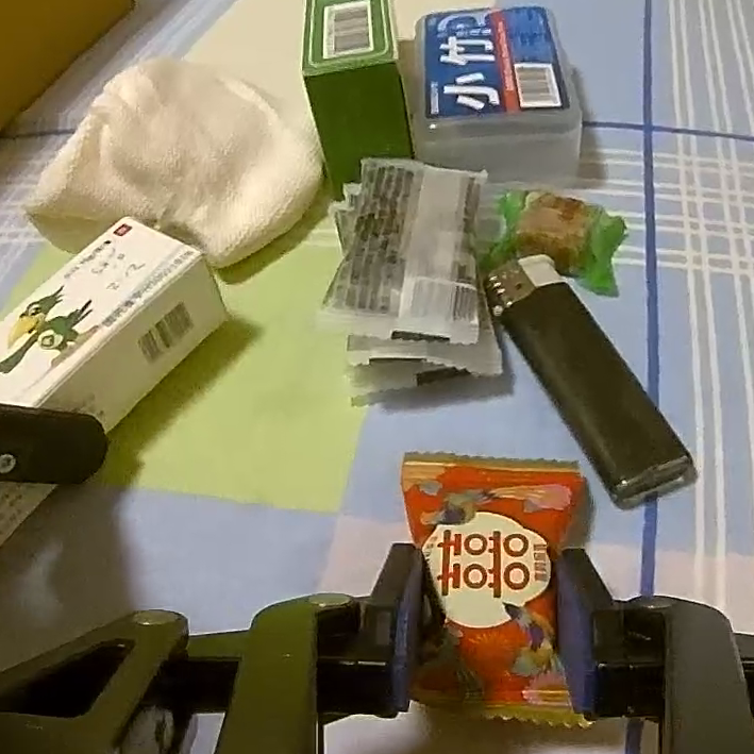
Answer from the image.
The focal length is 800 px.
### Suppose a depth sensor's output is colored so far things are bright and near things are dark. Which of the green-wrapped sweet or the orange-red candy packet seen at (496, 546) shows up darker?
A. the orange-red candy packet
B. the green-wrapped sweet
A

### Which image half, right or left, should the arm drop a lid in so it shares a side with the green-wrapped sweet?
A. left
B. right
B

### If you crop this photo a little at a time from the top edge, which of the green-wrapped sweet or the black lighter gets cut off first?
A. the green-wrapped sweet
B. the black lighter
A

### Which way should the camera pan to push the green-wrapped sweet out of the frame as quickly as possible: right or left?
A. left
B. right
A

